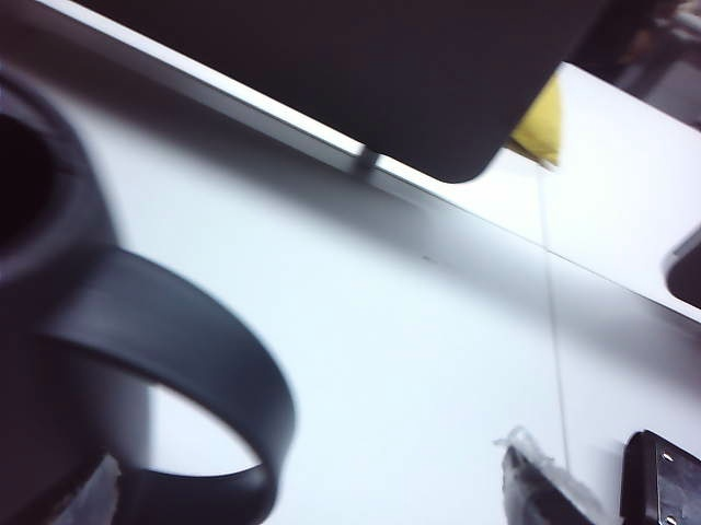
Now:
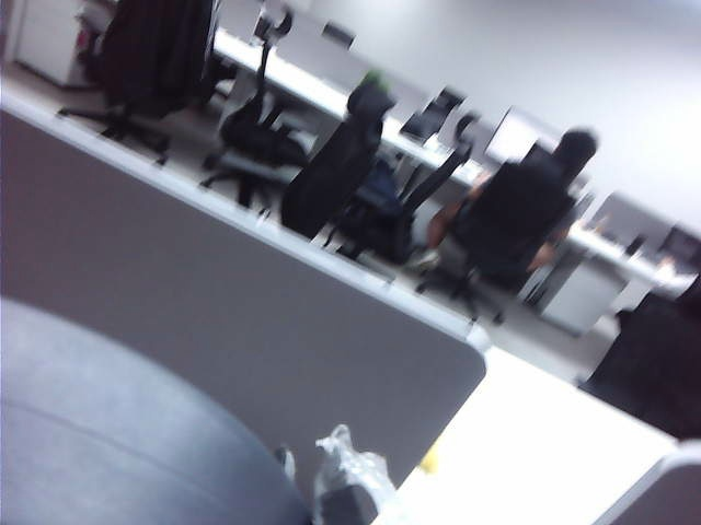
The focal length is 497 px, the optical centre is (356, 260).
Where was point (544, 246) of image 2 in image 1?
[641, 33]
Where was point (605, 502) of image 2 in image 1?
out of view
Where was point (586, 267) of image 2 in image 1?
[686, 61]
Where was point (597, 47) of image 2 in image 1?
out of view
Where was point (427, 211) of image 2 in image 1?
out of view
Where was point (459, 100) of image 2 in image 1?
out of view
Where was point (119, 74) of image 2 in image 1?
out of view
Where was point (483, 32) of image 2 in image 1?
out of view
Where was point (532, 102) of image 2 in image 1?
out of view
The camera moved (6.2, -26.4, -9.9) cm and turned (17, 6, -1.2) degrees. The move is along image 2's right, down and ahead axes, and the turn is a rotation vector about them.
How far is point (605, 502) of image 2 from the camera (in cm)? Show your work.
In image 1: out of view, so can't triangulate
Depth: about 91.3 cm
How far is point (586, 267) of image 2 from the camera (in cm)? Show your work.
In image 1: (686, 61)
Lens distortion: small
With the camera's turn undone = (686, 61) rotated by (-17, -6, 1.2) degrees = (600, 230)
Shift in y = 230 - 267 = -37 px
Pixels from centre = 230 - 260 = -30 px
Depth = (focal length * move down - pixels from centre * move ahead) / shift = (497 * (-26.4) - (-30) * (-9.9)) / (-37) = (-13120.8 - 297) / (-37) = -13417.8 / (-37) = 362.6 cm
